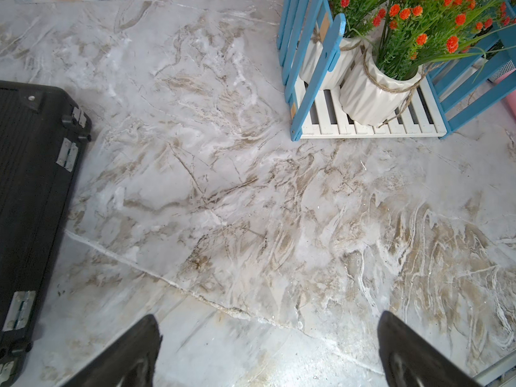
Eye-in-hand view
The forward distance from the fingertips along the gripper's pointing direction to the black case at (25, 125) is 17.8 centimeters.
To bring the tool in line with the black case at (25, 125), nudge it left.
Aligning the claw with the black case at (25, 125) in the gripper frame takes 25.7 centimeters to the left and 5.1 centimeters up.
